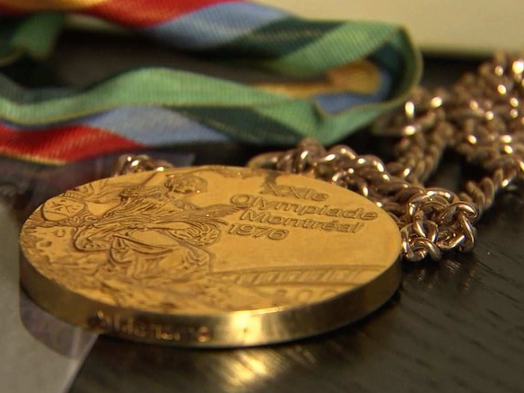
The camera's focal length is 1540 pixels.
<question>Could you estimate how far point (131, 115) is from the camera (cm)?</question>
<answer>That's 31 cm.</answer>
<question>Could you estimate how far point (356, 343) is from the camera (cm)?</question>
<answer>That's 24 cm.</answer>
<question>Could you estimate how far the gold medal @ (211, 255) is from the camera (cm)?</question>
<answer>That's 25 cm.</answer>
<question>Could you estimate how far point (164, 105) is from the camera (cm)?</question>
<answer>That's 32 cm.</answer>
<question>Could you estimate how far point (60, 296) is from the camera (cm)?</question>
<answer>That's 24 cm.</answer>
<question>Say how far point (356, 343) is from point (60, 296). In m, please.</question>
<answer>Just about 0.05 m.</answer>
